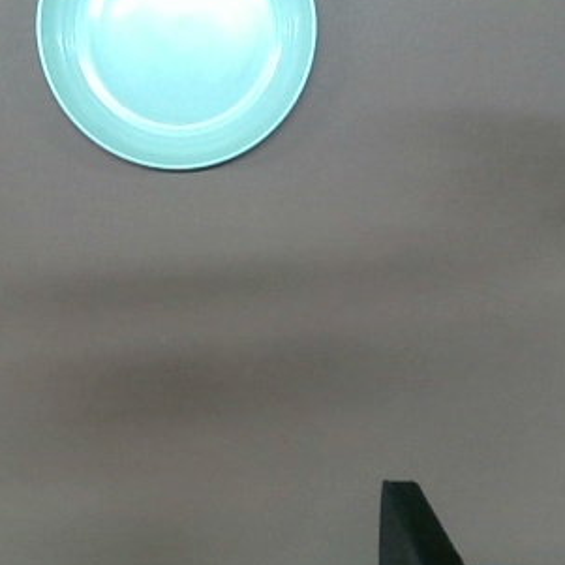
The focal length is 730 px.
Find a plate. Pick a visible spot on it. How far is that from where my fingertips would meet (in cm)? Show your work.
Where the fingertips would meet: at (168, 495), depth ≈ 16.4 cm
Plate: at (177, 14), depth ≈ 52.9 cm
Forward = object depth - fingertip depth = 52.9 - 16.4 = 36.5 cm
Right of the fingertips ≈ -1.7 cm
Down from the fingertips ≈ -21.2 cm
Distance = √(forward² + right² + down²) = √(36.5² + (-1.7)² + (-21.2)²) = 42.2 cm
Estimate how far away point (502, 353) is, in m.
0.578
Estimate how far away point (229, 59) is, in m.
0.534
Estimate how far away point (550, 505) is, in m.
0.598
